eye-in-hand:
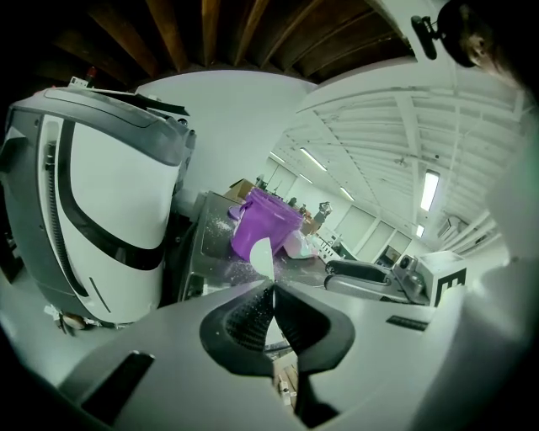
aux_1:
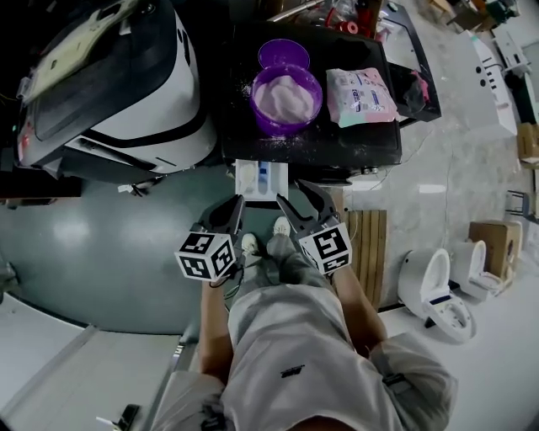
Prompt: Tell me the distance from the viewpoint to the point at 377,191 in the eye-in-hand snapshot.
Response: 317.6 cm

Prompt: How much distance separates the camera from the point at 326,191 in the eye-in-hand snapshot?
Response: 558.9 cm

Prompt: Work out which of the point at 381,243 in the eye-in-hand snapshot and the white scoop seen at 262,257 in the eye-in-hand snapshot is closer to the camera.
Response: the white scoop seen at 262,257 in the eye-in-hand snapshot

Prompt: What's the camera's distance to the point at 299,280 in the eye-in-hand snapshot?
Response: 36.4 cm

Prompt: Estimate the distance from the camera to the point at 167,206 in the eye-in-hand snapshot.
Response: 37.0 cm

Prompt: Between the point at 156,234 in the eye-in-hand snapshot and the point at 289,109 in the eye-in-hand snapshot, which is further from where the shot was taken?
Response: the point at 289,109 in the eye-in-hand snapshot

